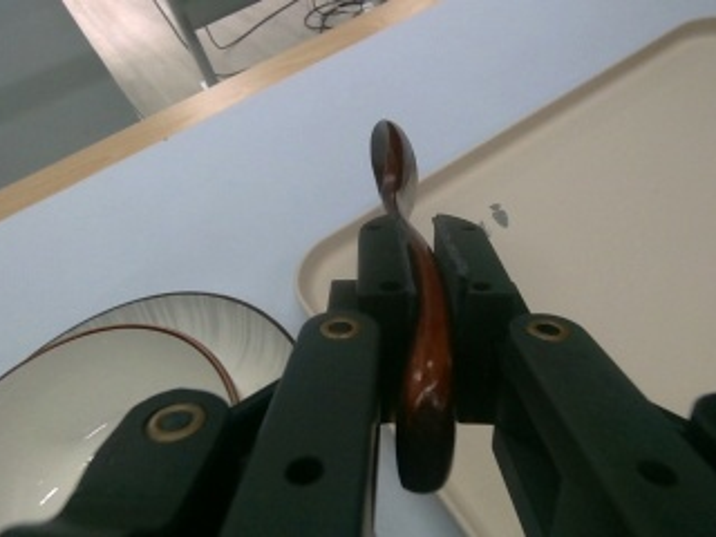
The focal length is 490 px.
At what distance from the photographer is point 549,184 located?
0.289 metres

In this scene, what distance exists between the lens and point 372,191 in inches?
12.77

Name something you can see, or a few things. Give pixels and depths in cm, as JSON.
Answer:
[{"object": "dark reddish-brown spoon", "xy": [424, 345], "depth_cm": 8.4}]

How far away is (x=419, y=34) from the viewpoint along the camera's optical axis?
1.470 ft

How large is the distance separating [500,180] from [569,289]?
9.1 centimetres

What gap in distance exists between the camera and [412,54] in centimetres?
42.7

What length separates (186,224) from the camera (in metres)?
0.344

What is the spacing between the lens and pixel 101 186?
39.9cm

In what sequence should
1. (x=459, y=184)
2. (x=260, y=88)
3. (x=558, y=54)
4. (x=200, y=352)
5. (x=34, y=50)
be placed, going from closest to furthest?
(x=200, y=352) → (x=459, y=184) → (x=558, y=54) → (x=260, y=88) → (x=34, y=50)

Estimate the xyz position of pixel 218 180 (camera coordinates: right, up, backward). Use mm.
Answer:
(-104, 66, -371)

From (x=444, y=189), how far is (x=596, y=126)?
0.112m

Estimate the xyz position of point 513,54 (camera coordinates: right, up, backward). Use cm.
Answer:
(12.8, 17.6, -39.2)

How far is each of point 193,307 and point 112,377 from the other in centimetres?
6.2

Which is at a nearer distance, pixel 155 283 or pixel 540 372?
pixel 540 372

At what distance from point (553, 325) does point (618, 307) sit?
0.583ft

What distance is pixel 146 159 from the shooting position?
41.0 cm

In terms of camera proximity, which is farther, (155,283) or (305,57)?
(305,57)

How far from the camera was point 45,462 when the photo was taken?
0.202 meters
